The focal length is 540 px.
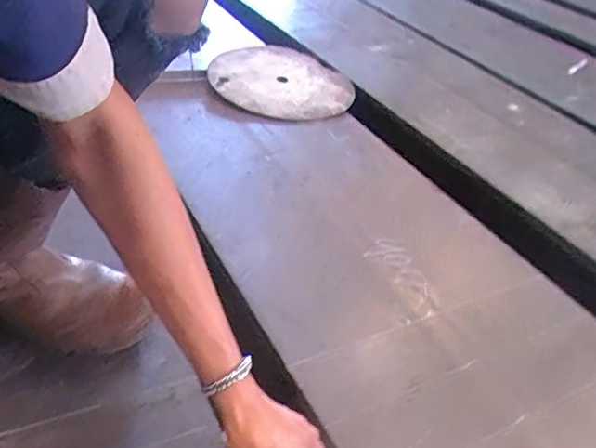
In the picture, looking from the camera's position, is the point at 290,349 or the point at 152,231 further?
the point at 290,349

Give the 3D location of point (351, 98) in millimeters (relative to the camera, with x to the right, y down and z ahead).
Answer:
(119, -280, 1212)

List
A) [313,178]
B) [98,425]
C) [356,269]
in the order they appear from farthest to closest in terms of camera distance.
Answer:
1. [313,178]
2. [356,269]
3. [98,425]

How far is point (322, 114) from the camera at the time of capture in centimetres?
115.7

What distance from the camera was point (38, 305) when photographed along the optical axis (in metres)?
0.55

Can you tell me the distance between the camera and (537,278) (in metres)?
0.79

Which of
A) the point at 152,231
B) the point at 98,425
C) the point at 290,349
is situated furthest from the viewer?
the point at 290,349

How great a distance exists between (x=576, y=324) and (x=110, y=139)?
2.094ft

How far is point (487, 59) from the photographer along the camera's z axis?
1.48m

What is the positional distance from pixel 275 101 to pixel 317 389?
0.72m

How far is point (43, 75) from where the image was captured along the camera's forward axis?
0.33m

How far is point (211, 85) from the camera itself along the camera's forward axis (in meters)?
1.16

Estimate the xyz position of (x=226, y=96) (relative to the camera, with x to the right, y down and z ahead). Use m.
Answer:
(-0.149, -0.267, 1.138)

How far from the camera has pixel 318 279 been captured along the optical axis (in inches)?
28.42

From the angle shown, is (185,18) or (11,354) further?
(11,354)

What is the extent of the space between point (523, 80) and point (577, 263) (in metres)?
0.74

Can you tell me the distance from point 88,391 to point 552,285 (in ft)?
2.07

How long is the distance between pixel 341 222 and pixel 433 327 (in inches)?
8.95

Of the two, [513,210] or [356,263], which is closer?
[356,263]

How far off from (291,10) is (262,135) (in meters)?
1.24

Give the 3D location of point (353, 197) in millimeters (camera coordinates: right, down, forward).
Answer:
(92, -44, 908)

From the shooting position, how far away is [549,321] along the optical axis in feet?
2.39

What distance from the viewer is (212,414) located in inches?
21.57
